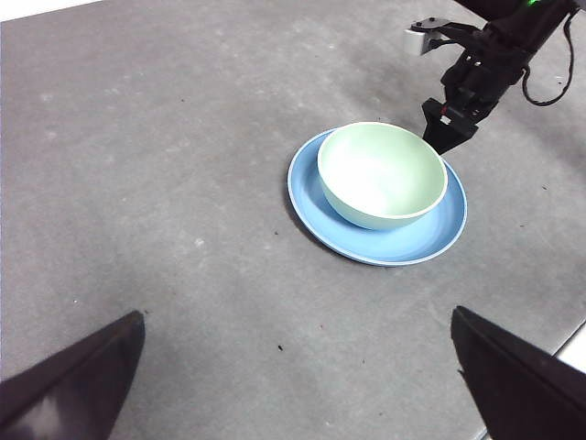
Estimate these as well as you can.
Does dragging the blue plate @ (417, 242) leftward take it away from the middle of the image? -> no
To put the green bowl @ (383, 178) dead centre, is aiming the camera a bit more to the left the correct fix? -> no
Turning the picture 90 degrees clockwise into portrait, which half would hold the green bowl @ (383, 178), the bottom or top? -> bottom
